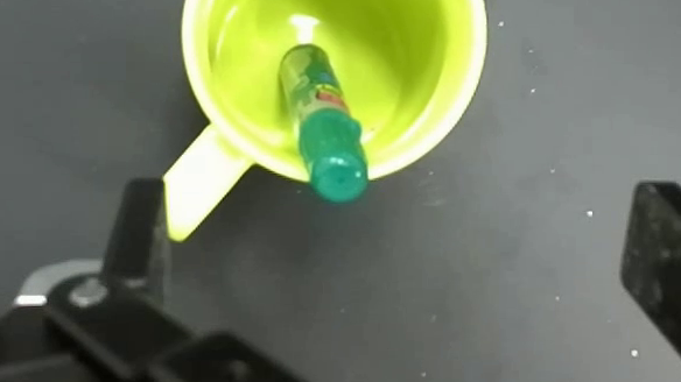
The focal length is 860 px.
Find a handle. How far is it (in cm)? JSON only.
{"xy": [209, 168], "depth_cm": 25.6}
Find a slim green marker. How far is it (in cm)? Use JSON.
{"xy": [328, 133], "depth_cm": 22.2}
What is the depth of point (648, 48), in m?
0.340
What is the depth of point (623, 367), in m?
0.336
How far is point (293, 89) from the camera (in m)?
0.273
